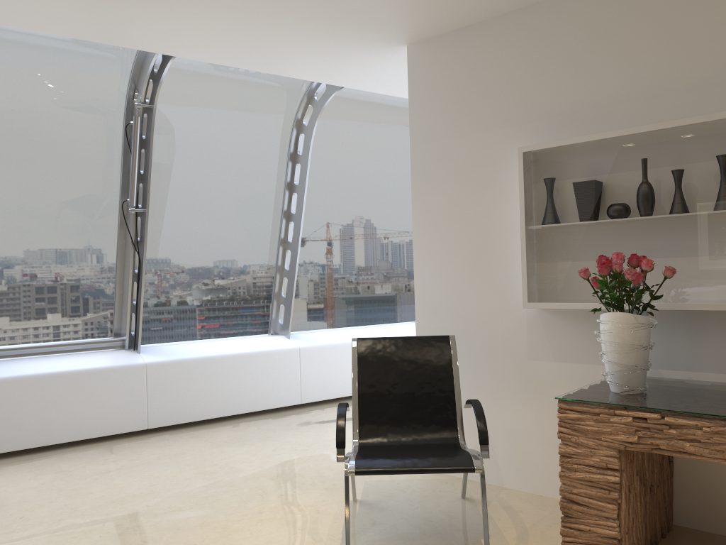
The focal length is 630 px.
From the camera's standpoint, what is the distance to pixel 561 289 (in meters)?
3.44

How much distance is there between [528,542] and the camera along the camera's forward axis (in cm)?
308

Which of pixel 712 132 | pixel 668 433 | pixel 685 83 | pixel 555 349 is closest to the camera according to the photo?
pixel 668 433

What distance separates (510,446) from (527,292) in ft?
3.25

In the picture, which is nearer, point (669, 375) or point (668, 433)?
point (668, 433)

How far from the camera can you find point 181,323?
20.2 ft

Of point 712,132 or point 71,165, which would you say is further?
point 71,165

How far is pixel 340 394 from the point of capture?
6.66m

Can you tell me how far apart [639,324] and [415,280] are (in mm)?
1750

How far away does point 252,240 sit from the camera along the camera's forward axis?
6368 mm

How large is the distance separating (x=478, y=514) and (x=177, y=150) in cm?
404

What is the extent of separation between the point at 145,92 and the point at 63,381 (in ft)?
8.14

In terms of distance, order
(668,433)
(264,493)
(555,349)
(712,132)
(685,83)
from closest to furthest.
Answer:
(668,433), (712,132), (685,83), (555,349), (264,493)

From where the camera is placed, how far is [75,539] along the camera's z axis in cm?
328

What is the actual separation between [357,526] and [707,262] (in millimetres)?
2195

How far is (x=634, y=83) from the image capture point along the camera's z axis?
10.9 ft

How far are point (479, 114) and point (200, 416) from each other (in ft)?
12.1

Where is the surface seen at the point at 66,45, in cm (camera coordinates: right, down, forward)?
(-224, -172, 476)

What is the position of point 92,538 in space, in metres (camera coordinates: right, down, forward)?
(-1.41, 1.39, 3.28)

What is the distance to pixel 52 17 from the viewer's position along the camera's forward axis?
3693 mm

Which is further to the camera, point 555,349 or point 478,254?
point 478,254

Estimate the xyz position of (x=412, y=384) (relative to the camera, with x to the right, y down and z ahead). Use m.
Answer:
(0.29, 0.65, 3.63)

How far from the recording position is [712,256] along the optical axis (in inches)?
116
